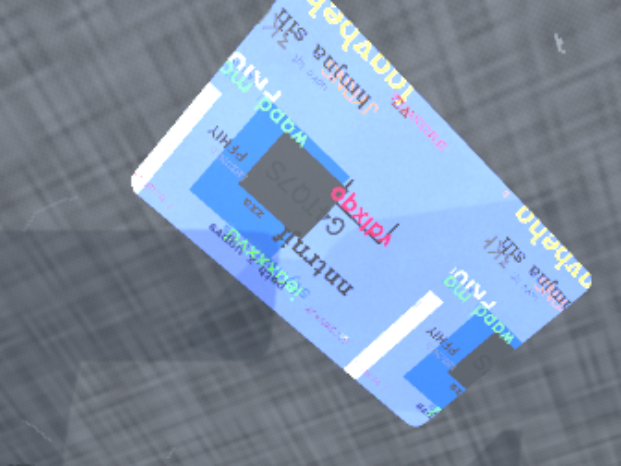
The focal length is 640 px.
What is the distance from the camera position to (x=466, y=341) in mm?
140

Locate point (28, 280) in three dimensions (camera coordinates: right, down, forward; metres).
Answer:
(-0.062, 0.011, 0.145)

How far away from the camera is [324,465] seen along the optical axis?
0.506ft

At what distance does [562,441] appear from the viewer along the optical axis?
0.147 metres

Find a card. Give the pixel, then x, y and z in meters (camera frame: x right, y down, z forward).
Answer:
[357,211], at (0.010, -0.004, 0.133)

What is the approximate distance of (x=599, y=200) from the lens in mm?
129

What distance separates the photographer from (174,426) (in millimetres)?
154

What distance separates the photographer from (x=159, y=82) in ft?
0.425

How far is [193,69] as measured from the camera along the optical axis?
12.8 cm

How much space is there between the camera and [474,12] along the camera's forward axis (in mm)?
121

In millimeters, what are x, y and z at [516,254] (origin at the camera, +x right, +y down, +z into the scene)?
(44, 5, 133)
